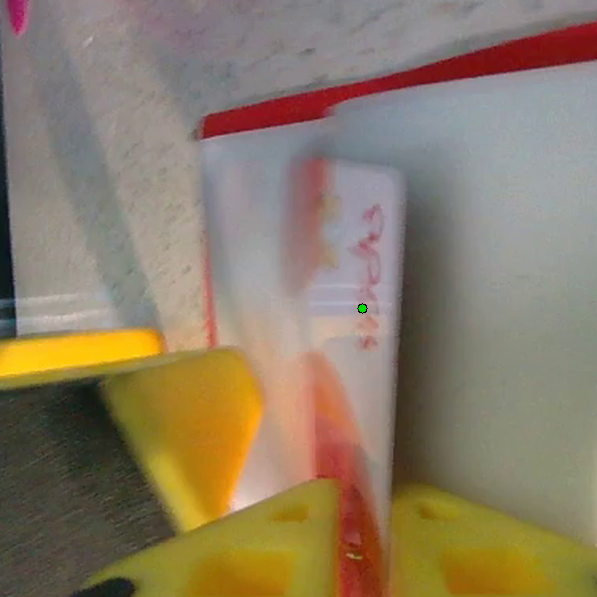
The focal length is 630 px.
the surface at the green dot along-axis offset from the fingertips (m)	0.027
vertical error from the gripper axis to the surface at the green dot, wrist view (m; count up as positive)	0.020
